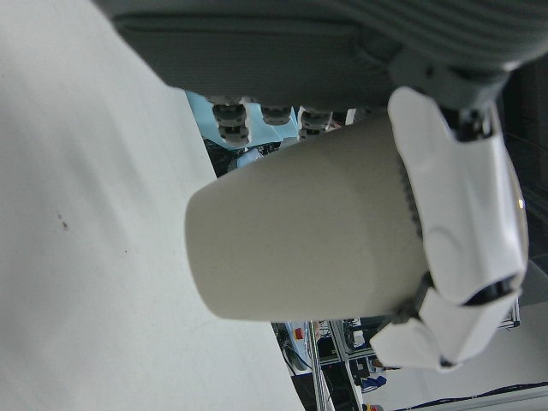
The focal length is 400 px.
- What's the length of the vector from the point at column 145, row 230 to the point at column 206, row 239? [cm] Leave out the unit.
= 21
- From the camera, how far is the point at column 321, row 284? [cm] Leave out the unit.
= 11
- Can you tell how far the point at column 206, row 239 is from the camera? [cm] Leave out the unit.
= 13
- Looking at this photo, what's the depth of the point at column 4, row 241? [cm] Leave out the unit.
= 19
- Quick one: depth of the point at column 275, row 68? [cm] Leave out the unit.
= 8
